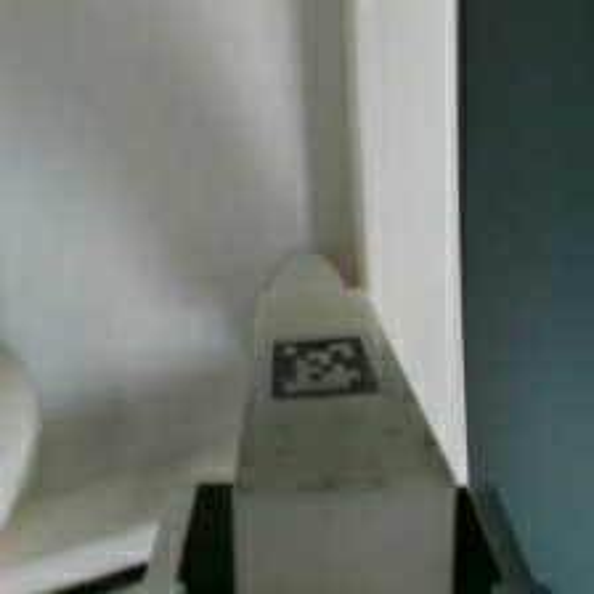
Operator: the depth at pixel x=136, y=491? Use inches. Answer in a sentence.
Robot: I'd estimate 5.7 in.
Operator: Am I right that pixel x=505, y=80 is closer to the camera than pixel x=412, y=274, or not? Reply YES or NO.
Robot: NO
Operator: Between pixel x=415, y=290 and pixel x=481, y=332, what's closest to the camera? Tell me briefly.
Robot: Going with pixel x=415, y=290.
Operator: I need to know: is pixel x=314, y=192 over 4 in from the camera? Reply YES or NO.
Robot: YES
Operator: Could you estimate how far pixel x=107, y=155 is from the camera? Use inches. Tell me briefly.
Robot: Roughly 5.4 in from the viewpoint.
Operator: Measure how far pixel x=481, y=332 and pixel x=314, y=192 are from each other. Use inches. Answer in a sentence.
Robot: It's about 2.8 in.
